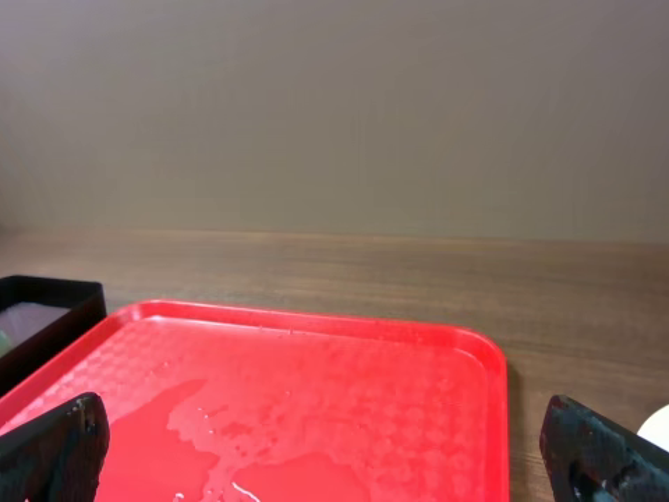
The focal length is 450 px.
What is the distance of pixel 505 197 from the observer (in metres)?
0.57

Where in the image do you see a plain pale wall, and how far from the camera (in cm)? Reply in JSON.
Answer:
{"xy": [329, 112], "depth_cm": 59.9}

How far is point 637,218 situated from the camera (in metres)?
0.54

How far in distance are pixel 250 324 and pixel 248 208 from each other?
0.28 m

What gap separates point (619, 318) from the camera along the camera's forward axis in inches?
16.39

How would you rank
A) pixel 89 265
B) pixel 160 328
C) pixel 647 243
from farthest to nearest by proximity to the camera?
pixel 89 265 → pixel 647 243 → pixel 160 328

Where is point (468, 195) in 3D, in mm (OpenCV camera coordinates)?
(173, -71, 587)

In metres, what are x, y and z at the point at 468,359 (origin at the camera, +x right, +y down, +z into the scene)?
(0.114, 0.092, 0.386)

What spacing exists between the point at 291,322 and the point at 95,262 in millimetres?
393

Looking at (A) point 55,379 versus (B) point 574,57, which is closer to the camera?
(A) point 55,379

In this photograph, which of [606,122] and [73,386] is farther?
[606,122]

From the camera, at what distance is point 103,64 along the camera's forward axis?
674mm

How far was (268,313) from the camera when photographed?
462 millimetres

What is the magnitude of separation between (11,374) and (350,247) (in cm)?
40.4

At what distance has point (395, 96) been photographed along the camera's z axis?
564 millimetres

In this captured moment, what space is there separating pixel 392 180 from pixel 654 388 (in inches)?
14.70

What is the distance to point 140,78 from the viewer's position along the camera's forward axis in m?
0.67

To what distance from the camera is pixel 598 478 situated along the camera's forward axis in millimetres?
78
